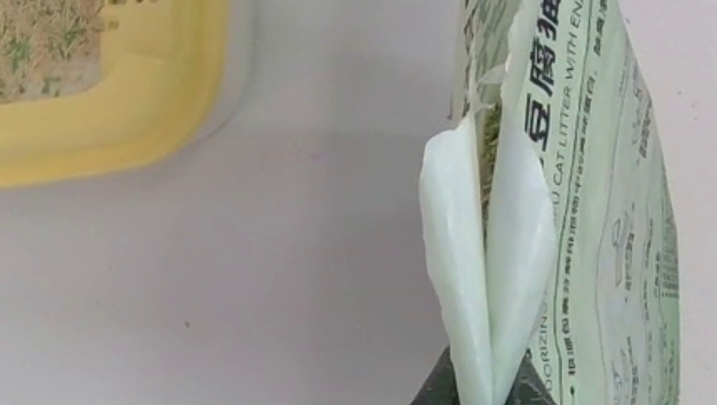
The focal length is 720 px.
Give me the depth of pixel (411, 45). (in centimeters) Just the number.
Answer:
43.4
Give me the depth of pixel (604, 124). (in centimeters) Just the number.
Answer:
18.9
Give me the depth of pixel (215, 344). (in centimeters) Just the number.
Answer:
49.5
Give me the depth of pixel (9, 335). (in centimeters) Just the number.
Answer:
56.5
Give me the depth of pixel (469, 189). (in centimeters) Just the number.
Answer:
11.2
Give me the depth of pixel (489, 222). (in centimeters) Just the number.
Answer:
11.5
